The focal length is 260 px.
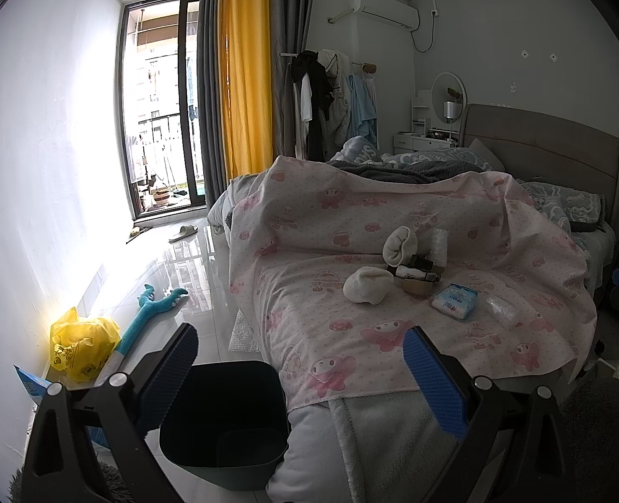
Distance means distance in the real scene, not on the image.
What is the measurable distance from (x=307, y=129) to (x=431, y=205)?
5.269 ft

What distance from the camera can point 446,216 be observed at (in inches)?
17.79

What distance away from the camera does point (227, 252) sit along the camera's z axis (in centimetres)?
151.3

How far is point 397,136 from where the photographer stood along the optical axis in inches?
95.88

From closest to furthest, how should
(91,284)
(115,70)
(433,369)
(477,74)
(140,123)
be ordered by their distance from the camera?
1. (433,369)
2. (91,284)
3. (115,70)
4. (477,74)
5. (140,123)

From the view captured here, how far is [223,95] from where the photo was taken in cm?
163.5

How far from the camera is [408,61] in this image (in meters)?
2.146

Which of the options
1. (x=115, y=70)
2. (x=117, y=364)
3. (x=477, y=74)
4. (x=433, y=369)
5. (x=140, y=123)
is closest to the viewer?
(x=433, y=369)

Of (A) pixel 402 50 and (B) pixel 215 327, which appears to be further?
(A) pixel 402 50

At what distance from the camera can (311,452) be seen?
8.65 inches

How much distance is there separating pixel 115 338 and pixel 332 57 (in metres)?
2.387

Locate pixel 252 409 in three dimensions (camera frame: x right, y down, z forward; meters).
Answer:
(-0.128, 0.364, 0.504)

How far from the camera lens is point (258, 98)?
178.0cm

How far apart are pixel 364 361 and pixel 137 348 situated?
0.928m

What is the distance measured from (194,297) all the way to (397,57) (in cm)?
293.6

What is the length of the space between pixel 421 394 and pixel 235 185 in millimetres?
1134

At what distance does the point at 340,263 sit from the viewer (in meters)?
0.459

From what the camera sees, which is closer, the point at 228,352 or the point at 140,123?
the point at 228,352

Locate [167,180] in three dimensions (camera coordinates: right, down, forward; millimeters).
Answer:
(-1690, -861, 2658)

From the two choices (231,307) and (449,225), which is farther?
(231,307)

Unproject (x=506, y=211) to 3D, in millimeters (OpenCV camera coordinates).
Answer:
(417, -86, 423)

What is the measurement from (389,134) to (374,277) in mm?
2557

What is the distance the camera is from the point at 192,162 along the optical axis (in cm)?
207.8
